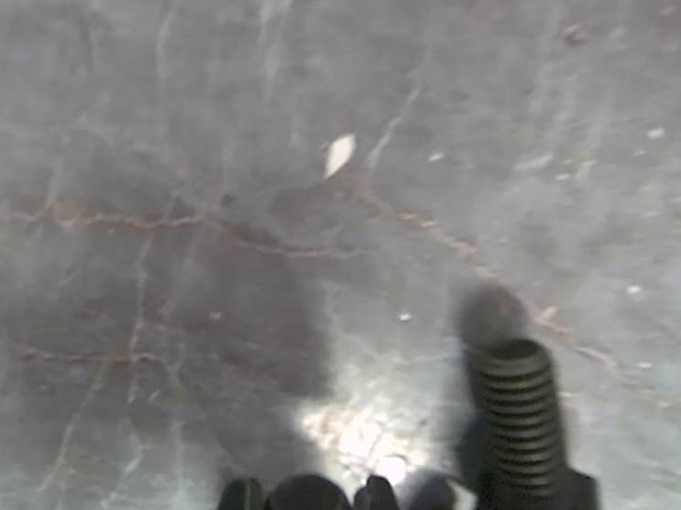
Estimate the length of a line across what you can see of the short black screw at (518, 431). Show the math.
Actual span: about 1.2 cm
Edges: (489, 435), (561, 426)
Apparent span = sqrt((561 - 489)^2 + (435 - 426)^2) = 73 px
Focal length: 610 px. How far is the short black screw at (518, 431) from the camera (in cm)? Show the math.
Depth = focal length * actual span / apparent span = 610 * 1.2 / 73 = 10.0 cm
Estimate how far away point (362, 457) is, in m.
0.116
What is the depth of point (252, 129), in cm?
10.1
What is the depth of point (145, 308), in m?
0.104
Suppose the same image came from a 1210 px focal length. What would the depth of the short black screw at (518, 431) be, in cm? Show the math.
Depth = focal length * actual span / apparent span = 1210 * 1.2 / 73 = 19.9 cm
